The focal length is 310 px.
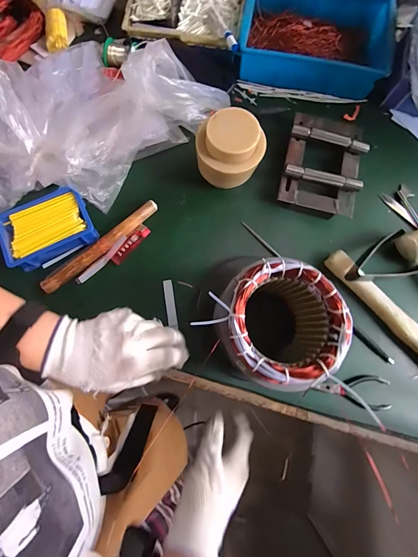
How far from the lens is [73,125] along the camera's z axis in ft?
1.616

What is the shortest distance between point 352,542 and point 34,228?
123.1 centimetres

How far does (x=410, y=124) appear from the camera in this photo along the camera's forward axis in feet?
2.102

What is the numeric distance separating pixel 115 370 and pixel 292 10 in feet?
2.624

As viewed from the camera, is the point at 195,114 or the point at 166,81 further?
the point at 195,114

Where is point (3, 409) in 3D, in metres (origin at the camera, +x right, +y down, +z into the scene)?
(-0.138, 0.085, 0.210)

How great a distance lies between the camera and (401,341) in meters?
0.557

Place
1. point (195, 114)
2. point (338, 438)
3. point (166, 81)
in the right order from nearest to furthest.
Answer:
point (166, 81)
point (195, 114)
point (338, 438)

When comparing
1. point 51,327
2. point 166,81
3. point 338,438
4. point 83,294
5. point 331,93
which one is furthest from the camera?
point 338,438

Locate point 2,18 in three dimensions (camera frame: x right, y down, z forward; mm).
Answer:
(-476, -600, 604)

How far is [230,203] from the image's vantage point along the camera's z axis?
0.584 metres

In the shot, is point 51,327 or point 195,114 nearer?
point 51,327

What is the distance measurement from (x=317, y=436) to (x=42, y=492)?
1.288 meters

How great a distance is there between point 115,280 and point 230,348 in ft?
0.825

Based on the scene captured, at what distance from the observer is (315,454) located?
1289mm

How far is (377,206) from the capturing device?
23.79 inches

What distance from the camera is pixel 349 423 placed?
0.531m

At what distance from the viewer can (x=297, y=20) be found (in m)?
0.628

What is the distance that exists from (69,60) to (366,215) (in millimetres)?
690

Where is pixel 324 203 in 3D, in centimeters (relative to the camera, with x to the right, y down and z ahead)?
(20.7, -14.1, 56.3)

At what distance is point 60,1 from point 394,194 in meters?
0.839

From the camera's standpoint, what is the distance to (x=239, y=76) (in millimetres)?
636

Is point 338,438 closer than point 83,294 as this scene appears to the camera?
No
